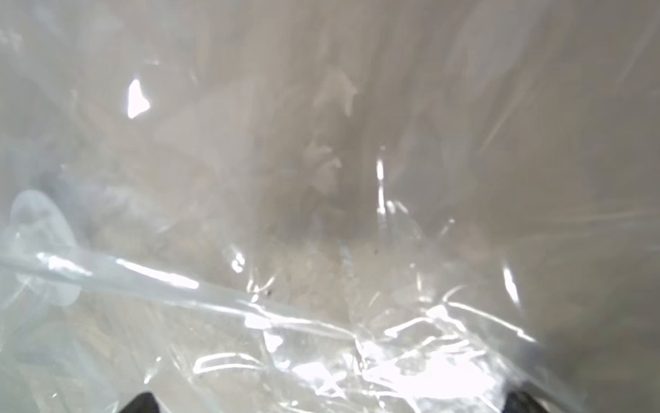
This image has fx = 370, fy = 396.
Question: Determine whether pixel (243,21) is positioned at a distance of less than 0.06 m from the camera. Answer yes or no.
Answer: no

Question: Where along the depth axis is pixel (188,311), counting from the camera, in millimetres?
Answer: approx. 152 mm

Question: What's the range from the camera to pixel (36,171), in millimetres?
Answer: approx. 162 mm

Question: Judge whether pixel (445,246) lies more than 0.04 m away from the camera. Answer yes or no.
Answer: yes

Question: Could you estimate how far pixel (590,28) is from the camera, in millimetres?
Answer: approx. 79 mm

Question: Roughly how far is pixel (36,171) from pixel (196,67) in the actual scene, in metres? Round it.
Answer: approx. 0.10 m

